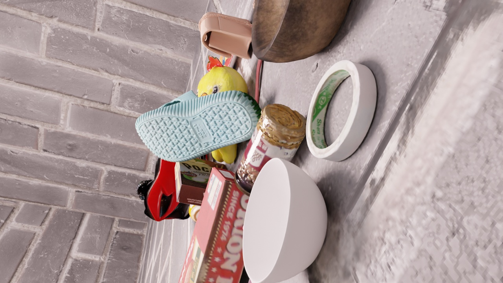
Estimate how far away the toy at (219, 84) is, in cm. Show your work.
Endpoints: (231, 67), (215, 159)
True size: about 18.5 cm
Size in the image = sqrt((231 - 215)^2 + (159 - 67)^2) = 93 px
Focal length: about 360 px
Distance from the camera = focal length * true size / size in the image = 360 * 18.5 / 93 = 71.6 cm
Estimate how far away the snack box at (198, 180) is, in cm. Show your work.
Endpoints: (174, 168), (226, 168)
True size: about 9.7 cm
Size in the image = 226 - 174 = 52 px
Distance from the camera = focal length * true size / size in the image = 360 * 9.7 / 52 = 67.2 cm
